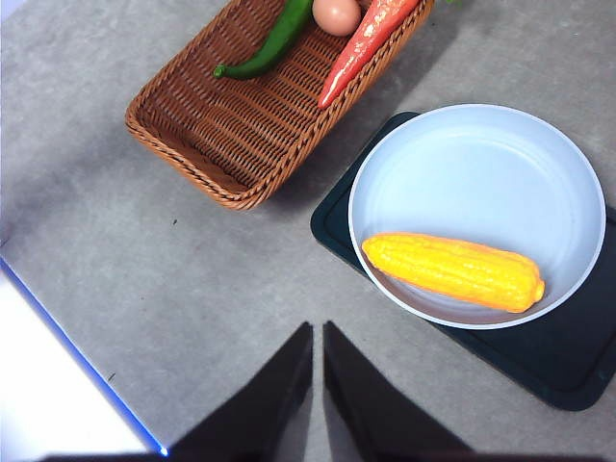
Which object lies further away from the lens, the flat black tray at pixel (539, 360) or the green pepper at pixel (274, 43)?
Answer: the green pepper
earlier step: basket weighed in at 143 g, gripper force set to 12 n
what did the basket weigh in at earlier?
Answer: 143 g
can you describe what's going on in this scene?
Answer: a grey surface is seen from above, with a light blue dish holding a yellow corn cob on top of a black base. at the top there's a brown wicker basket with a green pepper, a red pepper and an egg in it. dark, blurry gripper parts show at the bottom edge.
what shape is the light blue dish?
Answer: round
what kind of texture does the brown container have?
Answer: a woven, wicker-like texture
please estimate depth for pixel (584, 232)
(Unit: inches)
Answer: 13.4 inches
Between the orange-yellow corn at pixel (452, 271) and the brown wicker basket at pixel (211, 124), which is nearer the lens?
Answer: the orange-yellow corn
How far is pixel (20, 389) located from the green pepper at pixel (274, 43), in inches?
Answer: 16.9 inches
